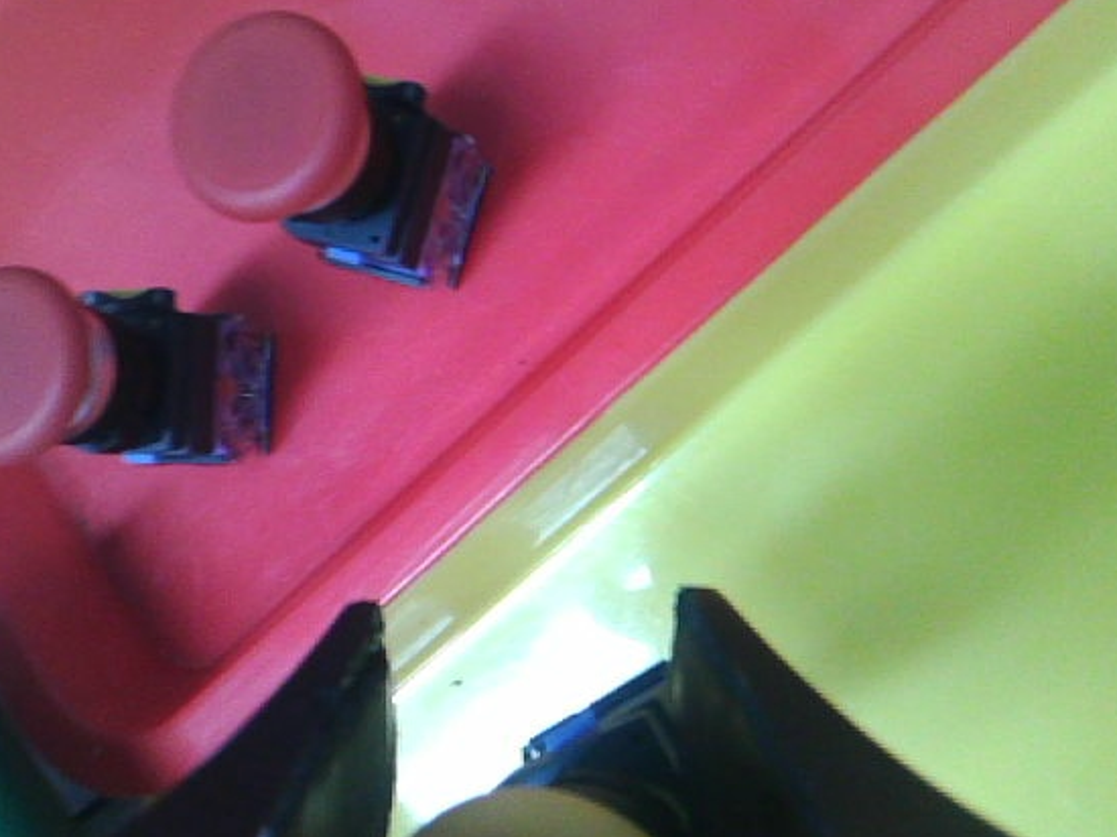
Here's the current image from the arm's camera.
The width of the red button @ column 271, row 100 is 37 millimeters.
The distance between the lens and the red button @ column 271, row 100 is 180 millimeters.
